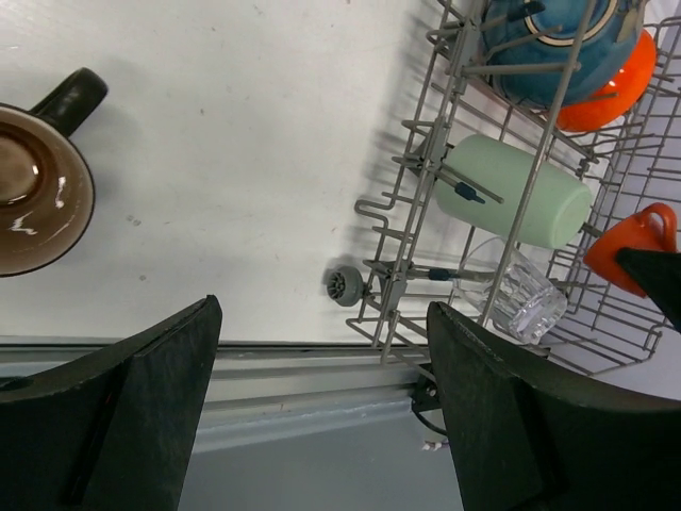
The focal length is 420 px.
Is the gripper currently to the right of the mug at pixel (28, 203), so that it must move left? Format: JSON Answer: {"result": true}
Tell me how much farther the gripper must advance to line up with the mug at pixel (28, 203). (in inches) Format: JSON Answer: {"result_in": 3.2}
